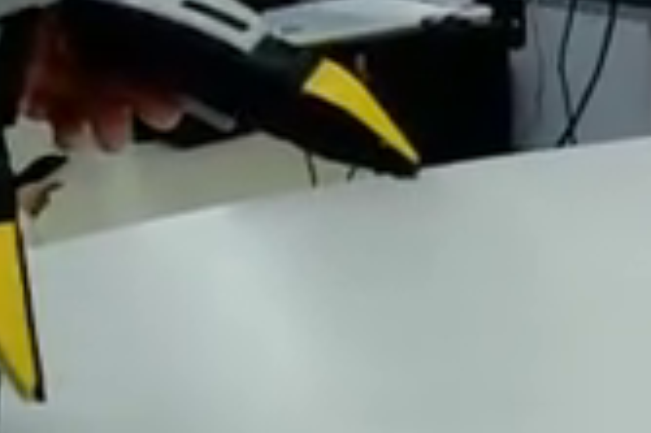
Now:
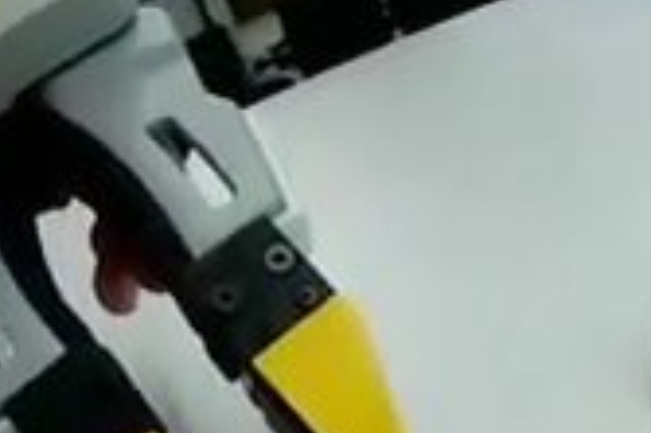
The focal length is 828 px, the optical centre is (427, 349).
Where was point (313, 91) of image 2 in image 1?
[302, 203]
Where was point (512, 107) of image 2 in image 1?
[484, 296]
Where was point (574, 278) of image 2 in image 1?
out of view
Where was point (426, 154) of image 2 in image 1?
[403, 324]
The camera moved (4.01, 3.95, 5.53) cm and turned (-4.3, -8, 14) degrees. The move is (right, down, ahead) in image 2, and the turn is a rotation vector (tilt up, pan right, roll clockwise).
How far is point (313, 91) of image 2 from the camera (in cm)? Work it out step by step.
In image 1: (302, 203)
Lens distortion: too large to triangulate
Depth by eye ~ 54.9 cm
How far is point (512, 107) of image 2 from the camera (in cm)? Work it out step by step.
In image 1: (484, 296)
Lens distortion: too large to triangulate
Depth by eye ~ 38.7 cm
